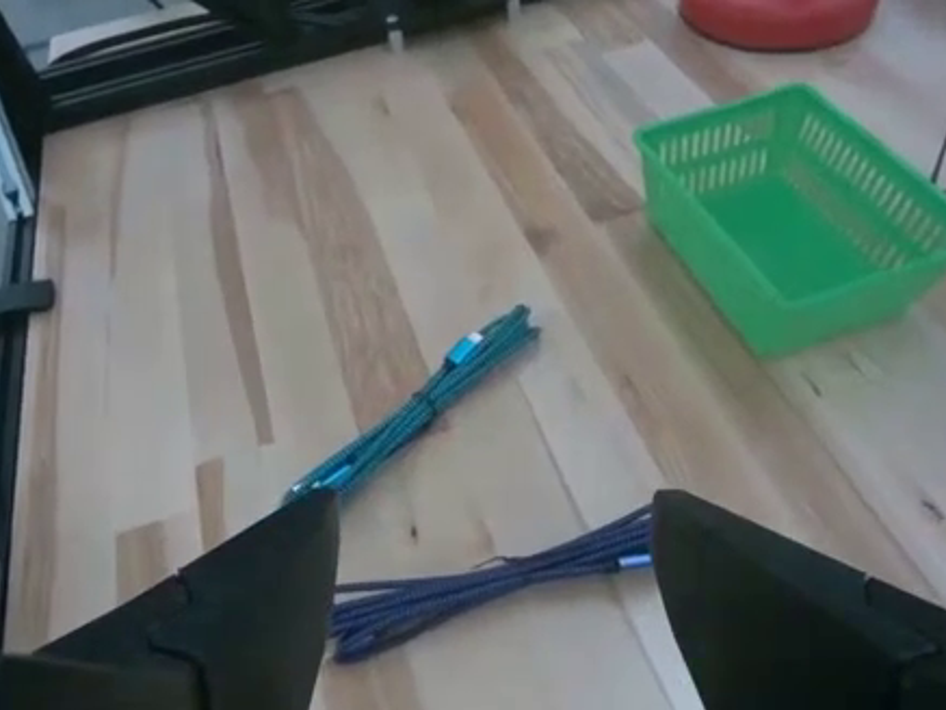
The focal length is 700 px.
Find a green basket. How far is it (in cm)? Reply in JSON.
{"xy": [810, 228], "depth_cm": 41.6}
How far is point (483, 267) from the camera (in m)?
0.433
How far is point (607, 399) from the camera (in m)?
0.365
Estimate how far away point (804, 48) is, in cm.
53.0
